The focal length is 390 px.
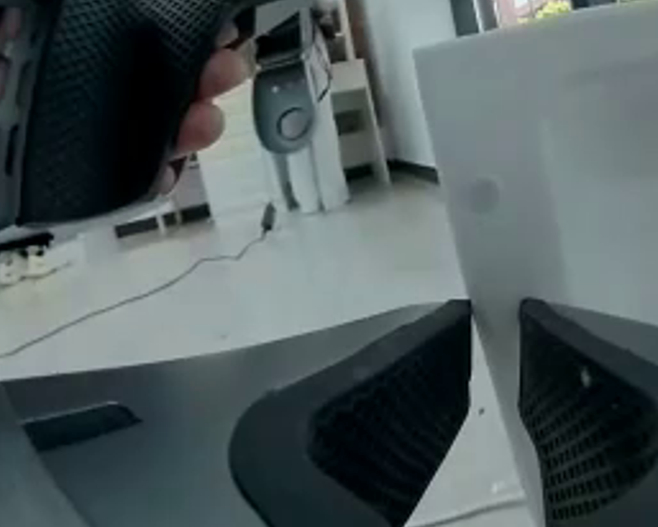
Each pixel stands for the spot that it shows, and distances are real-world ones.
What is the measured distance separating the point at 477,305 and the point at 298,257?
1.323 m

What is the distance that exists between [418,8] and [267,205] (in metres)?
1.327

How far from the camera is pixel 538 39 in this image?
0.077 m

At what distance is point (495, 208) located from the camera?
0.097 meters

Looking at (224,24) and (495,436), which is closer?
(224,24)

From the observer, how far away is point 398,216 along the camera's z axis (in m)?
1.548

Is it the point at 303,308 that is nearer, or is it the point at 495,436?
the point at 495,436

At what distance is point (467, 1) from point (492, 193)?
1.923 metres

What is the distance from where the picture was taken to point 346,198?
6.887 feet

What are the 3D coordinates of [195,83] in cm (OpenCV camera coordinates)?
(-4.3, -4.9, 11.2)

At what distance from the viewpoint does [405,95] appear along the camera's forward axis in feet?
6.171

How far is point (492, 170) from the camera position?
94 millimetres

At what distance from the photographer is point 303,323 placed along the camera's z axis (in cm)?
93.6

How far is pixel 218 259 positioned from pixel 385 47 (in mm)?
1440

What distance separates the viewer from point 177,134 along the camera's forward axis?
0.117 m

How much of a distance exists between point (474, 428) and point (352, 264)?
0.752 meters

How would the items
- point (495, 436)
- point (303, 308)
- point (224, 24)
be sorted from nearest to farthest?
1. point (224, 24)
2. point (495, 436)
3. point (303, 308)

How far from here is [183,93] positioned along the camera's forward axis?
0.365 ft

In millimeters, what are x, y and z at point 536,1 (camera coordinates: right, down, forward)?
(699, -928, 1025)

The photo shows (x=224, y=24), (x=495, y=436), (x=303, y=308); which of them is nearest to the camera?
(x=224, y=24)

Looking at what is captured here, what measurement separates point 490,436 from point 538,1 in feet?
4.520

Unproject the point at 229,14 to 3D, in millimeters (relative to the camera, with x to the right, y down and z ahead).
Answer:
(-36, -71, 108)
